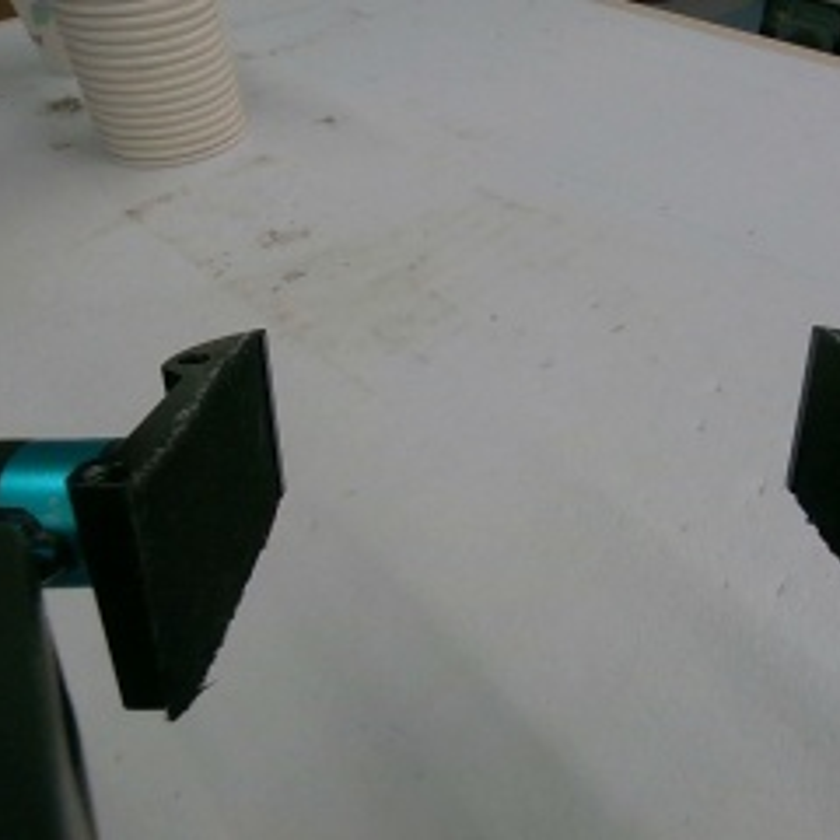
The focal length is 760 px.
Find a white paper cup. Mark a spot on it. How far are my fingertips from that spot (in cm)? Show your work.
Where the fingertips would meet: pixel (535, 463), depth: about 11.2 cm
White paper cup: pixel (148, 43), depth: about 33.8 cm
Forward = object depth - fingertip depth = 33.8 - 11.2 = 22.6 cm
Right of the fingertips: about -15.5 cm
Down from the fingertips: about -17.5 cm
Straight-line distance = sqrt(forward^2 + right^2 + down^2) = sqrt(22.6^2 + (-15.5)^2 + (-17.5)^2) = 32.5 cm
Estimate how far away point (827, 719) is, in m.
0.169
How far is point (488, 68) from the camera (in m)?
0.450
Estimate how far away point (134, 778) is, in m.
0.164
